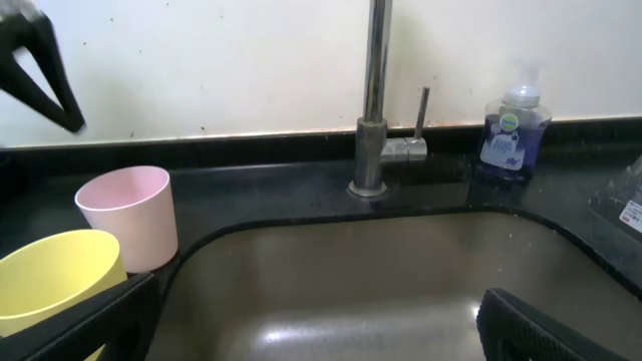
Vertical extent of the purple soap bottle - 12.9 cm.
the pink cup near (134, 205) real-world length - 10.0 cm.
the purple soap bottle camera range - 44.7 cm.
